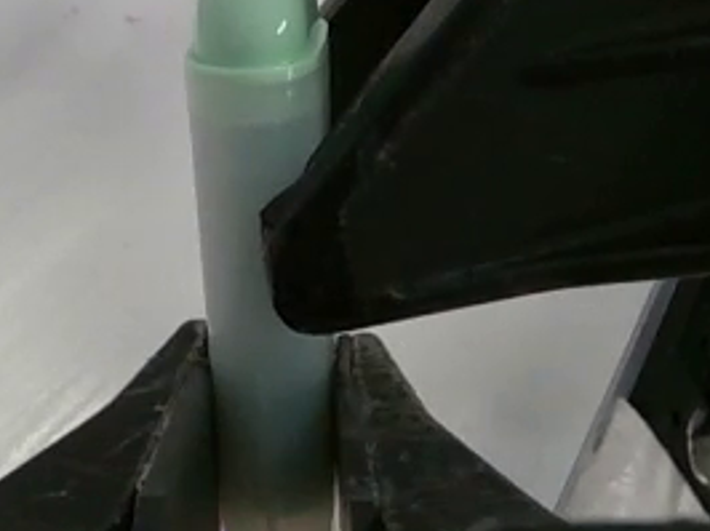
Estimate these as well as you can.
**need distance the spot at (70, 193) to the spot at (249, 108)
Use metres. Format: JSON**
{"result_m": 0.130}

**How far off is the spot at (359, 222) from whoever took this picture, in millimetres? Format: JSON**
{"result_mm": 108}

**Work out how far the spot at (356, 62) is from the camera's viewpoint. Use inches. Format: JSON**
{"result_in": 5.2}

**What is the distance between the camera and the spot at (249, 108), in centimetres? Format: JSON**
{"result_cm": 11.2}

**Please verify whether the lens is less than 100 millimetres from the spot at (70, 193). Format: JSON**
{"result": false}

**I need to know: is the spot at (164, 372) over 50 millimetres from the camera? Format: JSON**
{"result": true}

